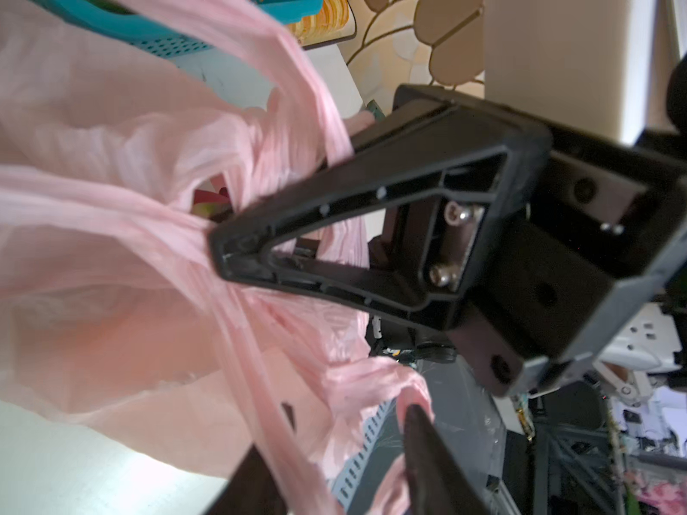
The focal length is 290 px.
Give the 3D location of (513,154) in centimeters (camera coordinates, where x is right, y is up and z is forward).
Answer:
(4.0, 2.3, 6.7)

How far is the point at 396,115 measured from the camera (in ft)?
0.303

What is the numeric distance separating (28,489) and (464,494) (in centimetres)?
27.0

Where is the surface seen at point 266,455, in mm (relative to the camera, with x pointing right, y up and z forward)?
(-18, -45, 69)

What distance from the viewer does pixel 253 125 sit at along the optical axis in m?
0.081

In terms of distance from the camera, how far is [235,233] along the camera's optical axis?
0.073m

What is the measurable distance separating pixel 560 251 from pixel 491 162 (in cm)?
3.0

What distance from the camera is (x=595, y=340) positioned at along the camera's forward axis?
0.252 feet

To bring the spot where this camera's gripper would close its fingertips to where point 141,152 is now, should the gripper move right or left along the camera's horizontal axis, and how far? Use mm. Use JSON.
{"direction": "left", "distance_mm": 55}

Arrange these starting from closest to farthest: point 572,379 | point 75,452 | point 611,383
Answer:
1. point 572,379
2. point 75,452
3. point 611,383

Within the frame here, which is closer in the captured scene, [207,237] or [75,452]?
[207,237]

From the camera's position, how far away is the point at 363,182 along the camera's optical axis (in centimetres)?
7.3

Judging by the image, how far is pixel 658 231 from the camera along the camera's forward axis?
0.060m

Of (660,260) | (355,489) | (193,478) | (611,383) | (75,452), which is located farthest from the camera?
(355,489)

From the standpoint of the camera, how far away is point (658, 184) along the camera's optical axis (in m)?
0.060

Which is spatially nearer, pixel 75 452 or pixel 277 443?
pixel 277 443

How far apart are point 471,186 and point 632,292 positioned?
0.045 metres

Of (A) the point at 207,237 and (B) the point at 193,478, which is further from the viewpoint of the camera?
(B) the point at 193,478

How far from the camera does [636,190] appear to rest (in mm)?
61

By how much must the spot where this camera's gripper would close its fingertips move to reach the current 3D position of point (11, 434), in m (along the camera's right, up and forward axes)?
(-0.208, -0.052, 0.089)

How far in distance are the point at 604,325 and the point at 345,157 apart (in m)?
0.081

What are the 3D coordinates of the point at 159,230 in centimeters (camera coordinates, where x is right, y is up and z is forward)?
(-4.7, 0.6, 7.6)

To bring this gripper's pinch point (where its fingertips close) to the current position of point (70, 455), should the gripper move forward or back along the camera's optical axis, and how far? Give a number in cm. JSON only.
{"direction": "forward", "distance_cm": 10.5}

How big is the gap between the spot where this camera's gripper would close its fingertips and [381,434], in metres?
0.371

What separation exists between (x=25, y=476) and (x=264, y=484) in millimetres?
233

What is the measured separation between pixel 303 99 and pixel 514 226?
6.9 cm

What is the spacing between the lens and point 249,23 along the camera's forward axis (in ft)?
0.237
